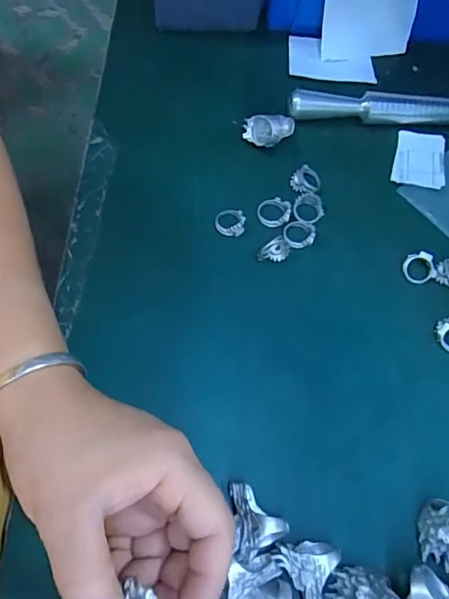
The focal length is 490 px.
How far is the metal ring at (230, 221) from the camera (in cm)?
35.2
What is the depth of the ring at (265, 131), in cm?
37.0
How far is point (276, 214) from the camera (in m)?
0.351
